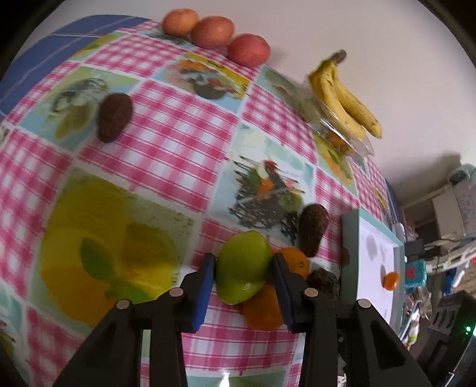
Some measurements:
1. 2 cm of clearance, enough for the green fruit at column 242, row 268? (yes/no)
no
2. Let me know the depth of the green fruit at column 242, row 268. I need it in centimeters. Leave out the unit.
10.4
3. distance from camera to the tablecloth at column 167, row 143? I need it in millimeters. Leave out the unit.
144
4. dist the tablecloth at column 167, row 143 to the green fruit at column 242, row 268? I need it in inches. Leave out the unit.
4.8
